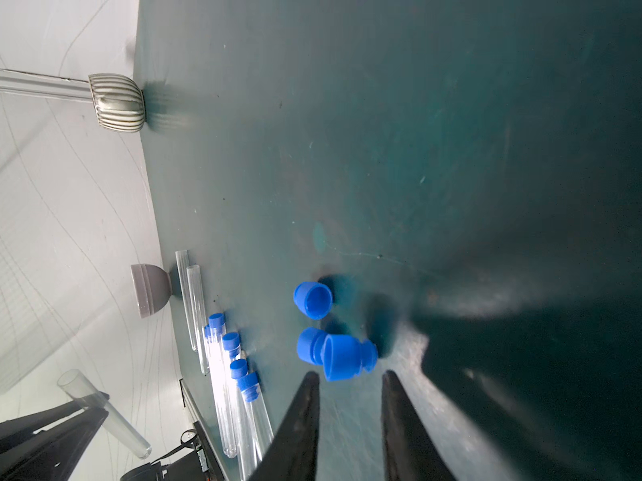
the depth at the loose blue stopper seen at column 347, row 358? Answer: 10.5 centimetres
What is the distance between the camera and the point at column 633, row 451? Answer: 5.3 centimetres
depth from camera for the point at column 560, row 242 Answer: 5.9 centimetres
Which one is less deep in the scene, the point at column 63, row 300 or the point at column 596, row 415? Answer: The point at column 596, row 415
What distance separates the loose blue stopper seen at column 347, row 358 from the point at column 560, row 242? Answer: 7.7 centimetres
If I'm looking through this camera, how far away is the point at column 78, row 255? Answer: 68.4 centimetres
